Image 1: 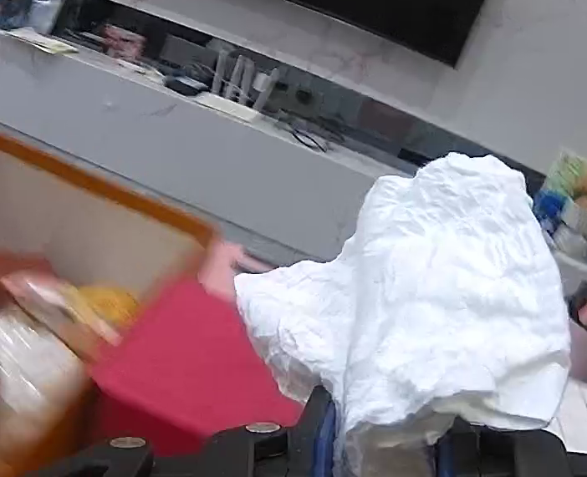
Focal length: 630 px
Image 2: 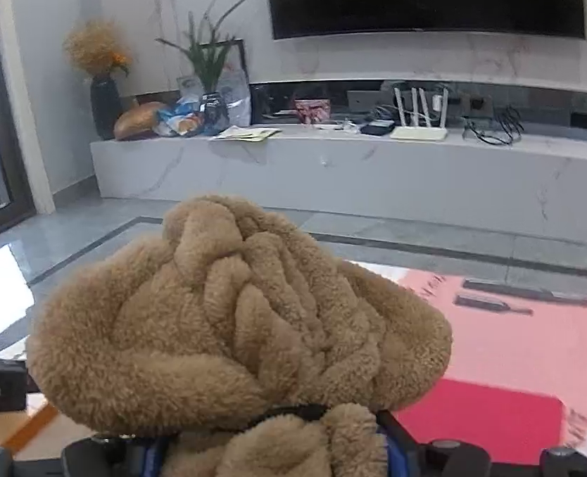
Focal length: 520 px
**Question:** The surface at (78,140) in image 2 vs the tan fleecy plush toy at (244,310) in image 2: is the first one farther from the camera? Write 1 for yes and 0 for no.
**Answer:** 1

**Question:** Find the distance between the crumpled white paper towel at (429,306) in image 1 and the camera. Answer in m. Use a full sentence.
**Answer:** From where the picture was taken, the crumpled white paper towel at (429,306) in image 1 is about 0.12 meters away.

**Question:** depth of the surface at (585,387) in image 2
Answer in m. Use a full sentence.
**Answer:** The surface at (585,387) in image 2 sits 0.46 meters from the camera.

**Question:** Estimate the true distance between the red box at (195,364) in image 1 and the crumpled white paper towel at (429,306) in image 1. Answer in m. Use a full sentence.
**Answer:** Taking depth into account, the red box at (195,364) in image 1 and the crumpled white paper towel at (429,306) in image 1 are 0.19 meters apart.

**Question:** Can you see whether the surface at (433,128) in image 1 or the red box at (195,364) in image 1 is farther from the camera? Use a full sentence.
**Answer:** Of the surface at (433,128) in image 1 and the red box at (195,364) in image 1, the camera is farther from the surface at (433,128) in image 1.

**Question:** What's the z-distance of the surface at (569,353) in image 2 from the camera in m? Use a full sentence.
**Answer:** The surface at (569,353) in image 2 lies at roughly 0.51 meters from the camera.

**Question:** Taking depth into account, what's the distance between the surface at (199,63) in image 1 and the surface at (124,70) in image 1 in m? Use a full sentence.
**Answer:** The distance of the surface at (199,63) in image 1 from the surface at (124,70) in image 1 is about 0.27 meters.

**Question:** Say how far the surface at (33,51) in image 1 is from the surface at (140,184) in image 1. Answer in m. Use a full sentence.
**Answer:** From the surface at (33,51) in image 1 to the surface at (140,184) in image 1 it is 0.60 meters.

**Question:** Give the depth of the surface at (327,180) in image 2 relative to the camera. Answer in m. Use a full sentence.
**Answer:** The distance between the camera and the surface at (327,180) in image 2 comes out to 2.02 meters.

